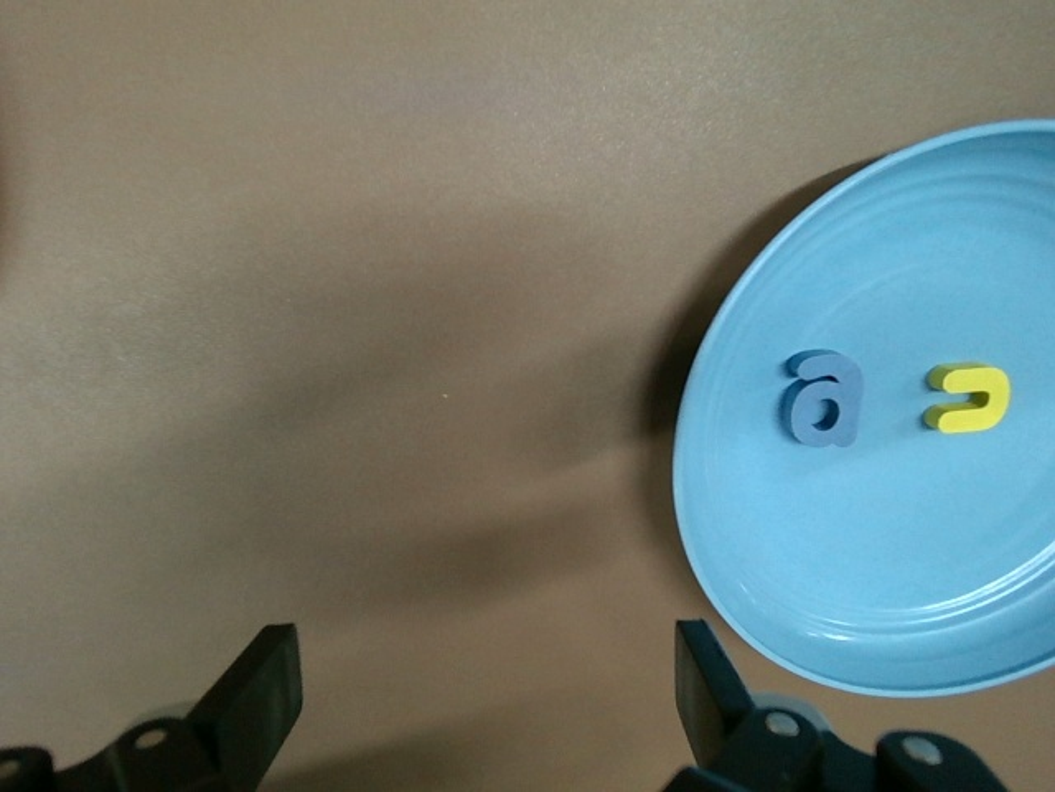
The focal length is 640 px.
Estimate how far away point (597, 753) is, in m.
0.269
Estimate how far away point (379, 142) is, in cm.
19.8
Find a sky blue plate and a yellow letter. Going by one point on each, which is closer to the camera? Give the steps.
Sky blue plate: pixel (923, 612), depth ~ 24.3 cm
Yellow letter: pixel (968, 398), depth ~ 22.1 cm
Compare the depths: 22.1 < 24.3
Closer: yellow letter
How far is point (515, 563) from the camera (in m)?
0.241
